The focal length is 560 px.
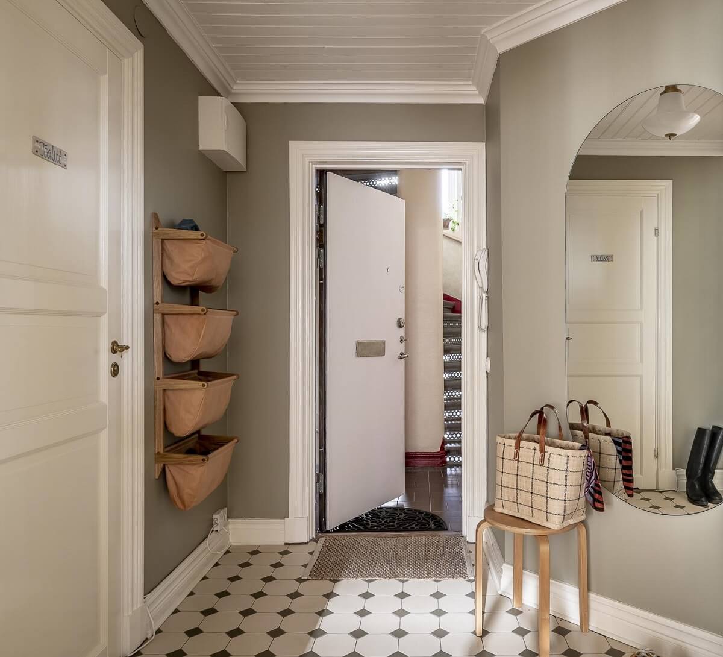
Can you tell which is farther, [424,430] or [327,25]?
[424,430]

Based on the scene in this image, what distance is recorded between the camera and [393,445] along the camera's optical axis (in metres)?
3.65

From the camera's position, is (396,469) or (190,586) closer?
(190,586)

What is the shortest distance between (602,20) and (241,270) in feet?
6.53

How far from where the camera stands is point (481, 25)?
2.35 meters

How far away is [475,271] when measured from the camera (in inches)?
113

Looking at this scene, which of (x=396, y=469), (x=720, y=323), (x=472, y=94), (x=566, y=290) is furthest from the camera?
(x=396, y=469)

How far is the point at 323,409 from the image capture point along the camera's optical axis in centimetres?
316

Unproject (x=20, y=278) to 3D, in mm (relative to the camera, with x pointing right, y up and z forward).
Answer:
(-882, 128, 1440)

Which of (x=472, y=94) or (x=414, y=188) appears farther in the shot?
(x=414, y=188)

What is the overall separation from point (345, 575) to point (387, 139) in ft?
7.28

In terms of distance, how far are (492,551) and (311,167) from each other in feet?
7.15

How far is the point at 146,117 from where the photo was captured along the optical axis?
2090 mm

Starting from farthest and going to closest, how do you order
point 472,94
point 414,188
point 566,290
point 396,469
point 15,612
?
1. point 414,188
2. point 396,469
3. point 472,94
4. point 566,290
5. point 15,612

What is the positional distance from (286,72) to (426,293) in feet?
7.28

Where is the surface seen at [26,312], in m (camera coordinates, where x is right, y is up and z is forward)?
(-0.88, 0.04, 1.47)

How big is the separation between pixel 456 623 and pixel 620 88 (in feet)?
6.99

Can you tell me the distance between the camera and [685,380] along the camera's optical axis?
1.88 meters

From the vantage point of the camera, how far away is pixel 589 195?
6.96ft

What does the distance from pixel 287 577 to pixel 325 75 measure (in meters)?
2.46

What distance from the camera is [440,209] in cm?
459

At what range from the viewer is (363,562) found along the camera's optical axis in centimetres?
275

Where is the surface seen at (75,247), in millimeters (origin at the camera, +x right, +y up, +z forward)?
(-866, 246, 1688)
